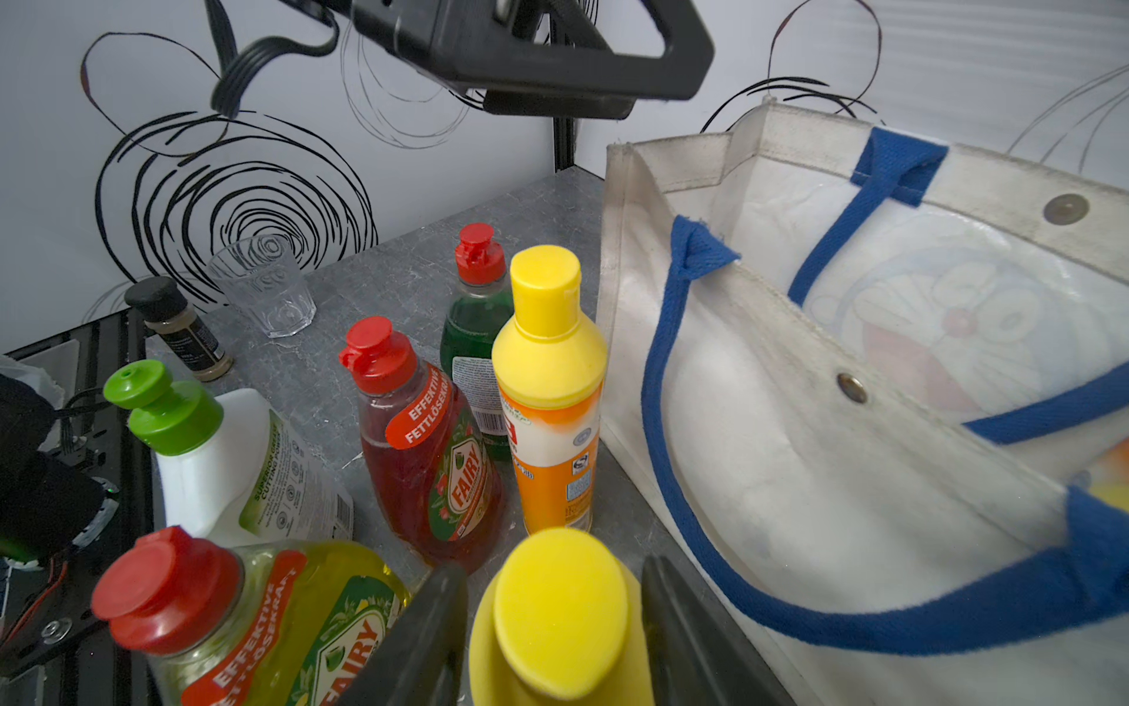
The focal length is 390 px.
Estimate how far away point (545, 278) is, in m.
0.149
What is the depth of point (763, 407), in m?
0.203
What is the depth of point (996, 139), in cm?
36.6
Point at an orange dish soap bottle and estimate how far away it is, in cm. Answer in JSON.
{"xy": [550, 349], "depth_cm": 16.4}
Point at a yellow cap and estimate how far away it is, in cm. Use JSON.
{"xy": [562, 586], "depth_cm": 8.0}
